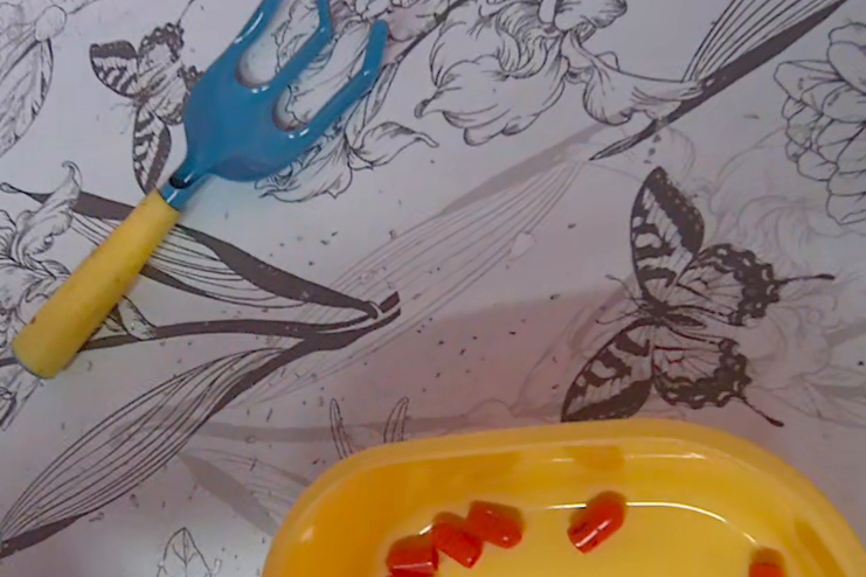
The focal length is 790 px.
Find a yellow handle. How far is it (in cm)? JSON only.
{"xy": [70, 315], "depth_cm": 36.7}
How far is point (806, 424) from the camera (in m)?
0.243
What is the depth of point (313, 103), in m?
0.348
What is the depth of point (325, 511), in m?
0.246
